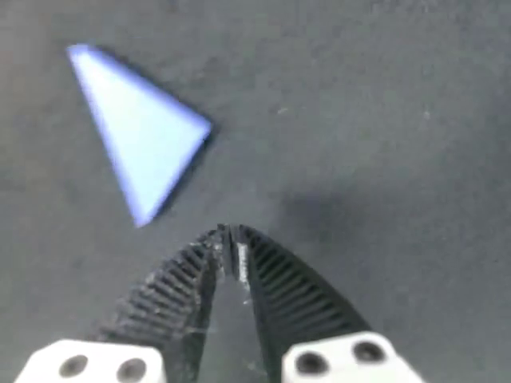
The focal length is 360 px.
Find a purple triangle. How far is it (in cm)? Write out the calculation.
Position in the image: (140, 132)
Edges: (101, 138), (186, 104)
Apparent span = sqrt((186 - 101)^2 + (138 - 104)^2) = 92 px
Actual span ≈ 3.5 cm
Distance from the camera = focal length * actual span / apparent span = 360 * 3.5 / 92 = 13.7 cm
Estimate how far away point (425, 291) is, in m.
0.165
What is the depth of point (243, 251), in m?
0.115
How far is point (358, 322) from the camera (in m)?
0.086
